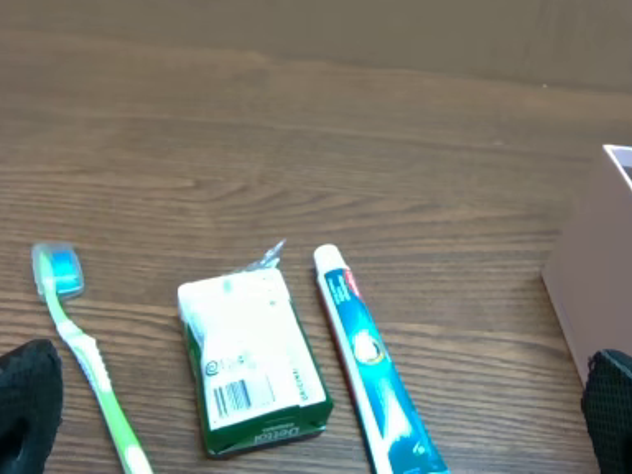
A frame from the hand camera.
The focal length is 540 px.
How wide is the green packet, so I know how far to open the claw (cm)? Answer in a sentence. I'd say 5 centimetres.
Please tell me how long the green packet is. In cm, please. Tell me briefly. Around 9 centimetres, longest side.
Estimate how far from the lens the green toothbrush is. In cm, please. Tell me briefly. 30 centimetres, roughly.
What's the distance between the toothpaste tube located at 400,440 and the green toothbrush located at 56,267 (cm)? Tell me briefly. Estimated: 21 centimetres.
